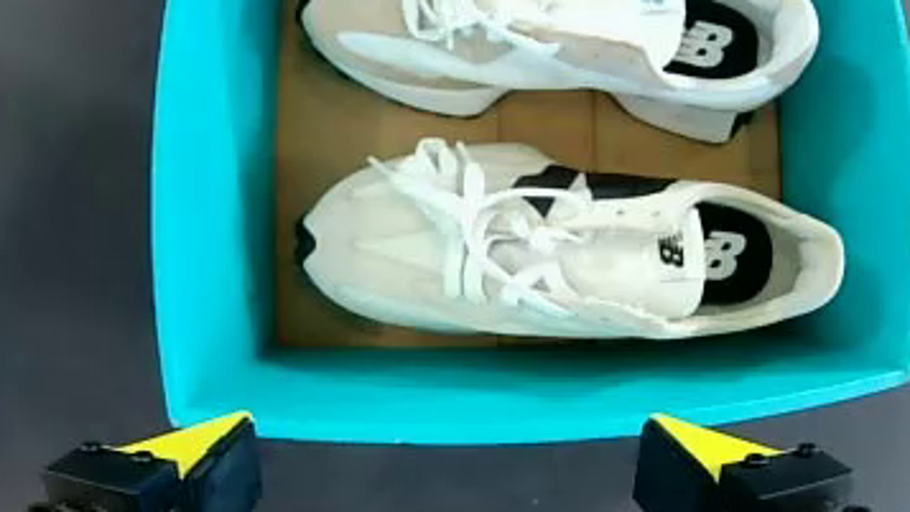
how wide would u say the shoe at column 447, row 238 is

about 83 mm

